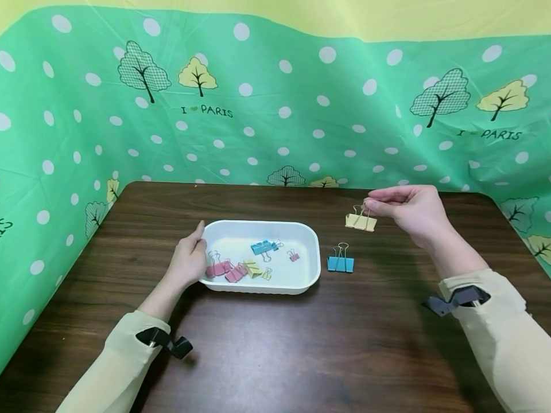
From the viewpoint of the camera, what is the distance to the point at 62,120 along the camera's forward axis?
1.546 feet

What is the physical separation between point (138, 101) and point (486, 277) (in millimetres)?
693

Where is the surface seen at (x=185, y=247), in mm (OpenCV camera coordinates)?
(-166, 85, 487)

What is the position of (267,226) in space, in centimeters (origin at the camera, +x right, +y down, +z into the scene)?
(-1.8, 5.0, 60.4)

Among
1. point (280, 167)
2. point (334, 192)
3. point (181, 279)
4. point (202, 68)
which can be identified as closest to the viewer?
point (181, 279)

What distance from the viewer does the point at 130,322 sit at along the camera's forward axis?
0.387m

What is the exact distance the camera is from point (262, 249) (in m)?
0.597

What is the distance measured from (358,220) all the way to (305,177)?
0.261 meters

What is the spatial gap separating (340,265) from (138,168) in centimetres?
60.1

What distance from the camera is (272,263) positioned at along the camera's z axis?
0.578 meters

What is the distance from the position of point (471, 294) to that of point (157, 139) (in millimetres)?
681

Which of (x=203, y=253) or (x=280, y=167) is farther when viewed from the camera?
(x=280, y=167)

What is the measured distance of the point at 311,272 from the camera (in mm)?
550

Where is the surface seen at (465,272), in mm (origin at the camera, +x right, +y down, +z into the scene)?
(253, 97, 370)

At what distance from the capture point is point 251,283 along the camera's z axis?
0.535 m

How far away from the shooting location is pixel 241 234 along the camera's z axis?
60.2cm

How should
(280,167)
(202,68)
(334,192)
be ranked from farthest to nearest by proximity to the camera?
(334,192), (280,167), (202,68)

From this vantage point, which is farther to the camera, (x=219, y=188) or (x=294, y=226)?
(x=219, y=188)

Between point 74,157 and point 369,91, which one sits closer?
point 369,91

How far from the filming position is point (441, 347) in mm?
465

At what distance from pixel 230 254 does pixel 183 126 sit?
1.121 feet

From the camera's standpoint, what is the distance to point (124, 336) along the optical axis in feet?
1.219

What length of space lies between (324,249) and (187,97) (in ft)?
1.522
